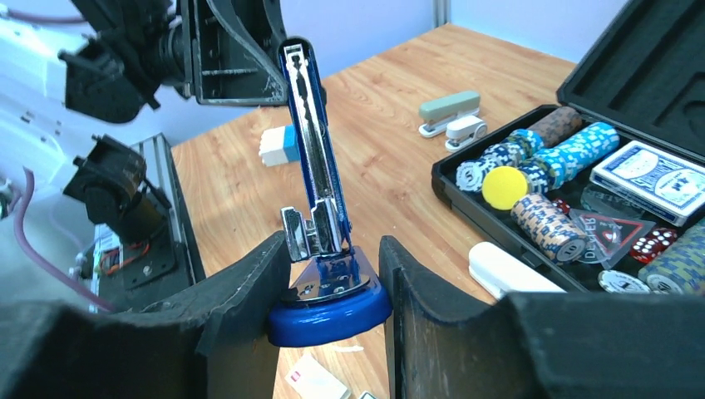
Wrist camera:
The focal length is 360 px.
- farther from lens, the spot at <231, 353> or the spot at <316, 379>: the spot at <316, 379>
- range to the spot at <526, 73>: 63.9 centimetres
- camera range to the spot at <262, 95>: 26.2 centimetres
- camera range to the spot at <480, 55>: 72.1 centimetres
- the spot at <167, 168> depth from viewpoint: 65.6 centimetres
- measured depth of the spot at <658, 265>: 29.6 centimetres
